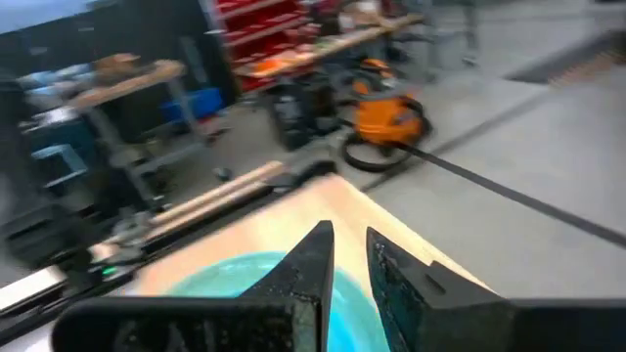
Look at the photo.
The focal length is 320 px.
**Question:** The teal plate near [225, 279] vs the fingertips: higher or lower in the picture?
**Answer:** lower

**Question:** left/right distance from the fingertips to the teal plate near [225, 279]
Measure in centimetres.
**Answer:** 7 to the left

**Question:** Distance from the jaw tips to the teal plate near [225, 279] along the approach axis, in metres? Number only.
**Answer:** 0.08

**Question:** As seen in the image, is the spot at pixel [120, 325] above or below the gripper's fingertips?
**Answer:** below

